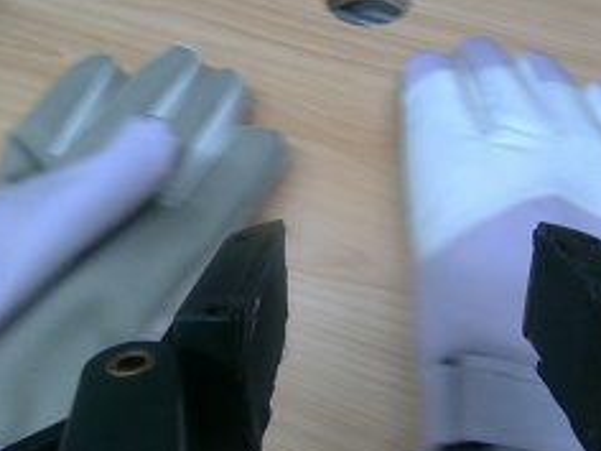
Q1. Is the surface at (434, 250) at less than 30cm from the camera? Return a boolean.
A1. true

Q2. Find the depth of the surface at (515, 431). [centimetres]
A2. approx. 15.5cm

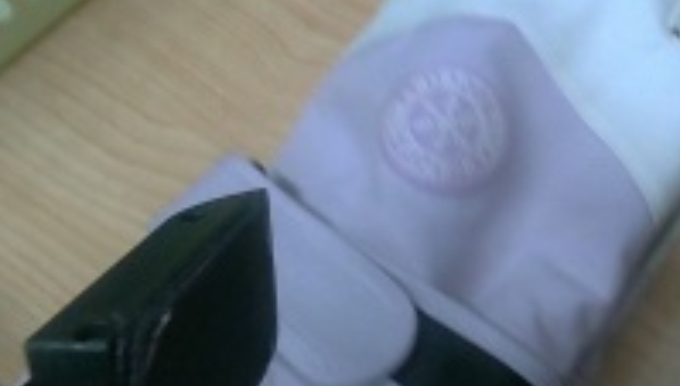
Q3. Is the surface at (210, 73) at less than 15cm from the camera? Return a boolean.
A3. false

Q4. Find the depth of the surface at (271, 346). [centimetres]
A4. approx. 9.8cm

